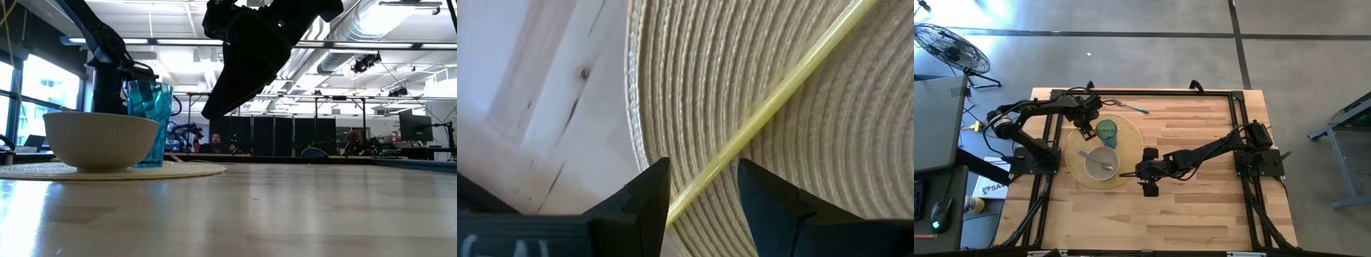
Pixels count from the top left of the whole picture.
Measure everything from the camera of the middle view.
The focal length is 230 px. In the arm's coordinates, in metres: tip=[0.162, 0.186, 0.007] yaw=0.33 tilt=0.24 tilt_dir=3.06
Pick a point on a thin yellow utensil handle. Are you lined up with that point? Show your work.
Thin yellow utensil handle: pixel (779, 100)
Where the gripper would land: (711, 162)
Offset right in the picture ~ 0.030 m
Offset up in the picture ~ 0.033 m
Picture right, in the arm's axes = (cos(yaw), sin(yaw)) = (cos(0.33), sin(0.33)) = (0.946, 0.324)
Picture up, in the arm's axes = (-sin(yaw), cos(yaw)) = (-0.324, 0.946)
Move = offset right * picture right + offset up * picture up = 0.030 * (0.946, 0.324) + 0.033 * (-0.324, 0.946) = (0.018, 0.041) m
New position = tip + move = (0.162, 0.186) + (0.018, 0.041) = (0.180, 0.227) m
Length of the move = sqrt(0.018**2 + 0.041**2) = 0.045 m
Lined up (within 0.02 m)? 0.045 >= 0.02, so no
